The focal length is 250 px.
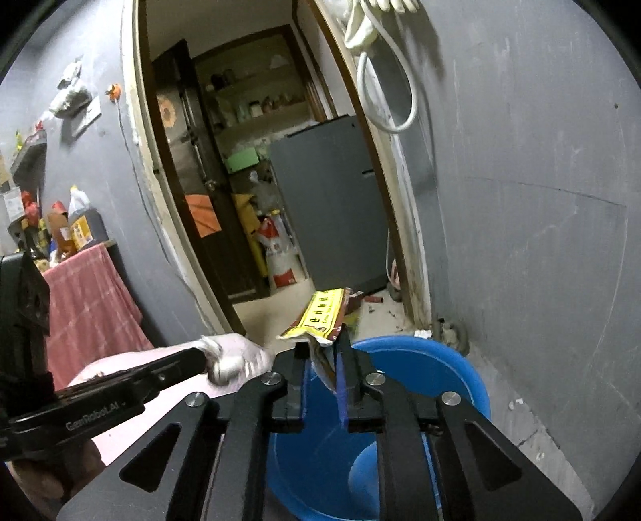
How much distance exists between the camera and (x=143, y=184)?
0.602m

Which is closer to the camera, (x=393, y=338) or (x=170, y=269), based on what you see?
(x=393, y=338)

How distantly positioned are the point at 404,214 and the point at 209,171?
123.2 centimetres

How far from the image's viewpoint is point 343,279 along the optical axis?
1.187 m

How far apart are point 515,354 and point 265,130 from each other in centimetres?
204.4

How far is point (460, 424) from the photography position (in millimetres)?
53

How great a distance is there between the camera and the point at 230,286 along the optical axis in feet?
5.323

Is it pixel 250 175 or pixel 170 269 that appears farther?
pixel 250 175

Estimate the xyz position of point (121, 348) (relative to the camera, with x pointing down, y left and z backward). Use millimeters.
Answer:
(240, 577, -523)

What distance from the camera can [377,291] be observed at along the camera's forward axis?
125.1 centimetres

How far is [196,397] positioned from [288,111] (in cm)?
206.3

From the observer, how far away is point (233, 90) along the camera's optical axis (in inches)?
61.04

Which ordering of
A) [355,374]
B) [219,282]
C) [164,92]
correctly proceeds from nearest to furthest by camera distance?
[355,374], [219,282], [164,92]

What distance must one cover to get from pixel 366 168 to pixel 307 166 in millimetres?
267

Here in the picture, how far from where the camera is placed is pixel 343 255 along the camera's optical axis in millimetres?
1143

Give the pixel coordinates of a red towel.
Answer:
(88, 296)

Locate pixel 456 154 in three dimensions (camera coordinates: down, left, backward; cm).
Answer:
(-29.3, -36.0, -51.8)

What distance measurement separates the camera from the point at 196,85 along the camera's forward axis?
1.171 metres

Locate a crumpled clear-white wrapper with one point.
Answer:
[236,357]

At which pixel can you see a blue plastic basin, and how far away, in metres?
[460, 369], 0.237 metres

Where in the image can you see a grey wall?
(541,239)
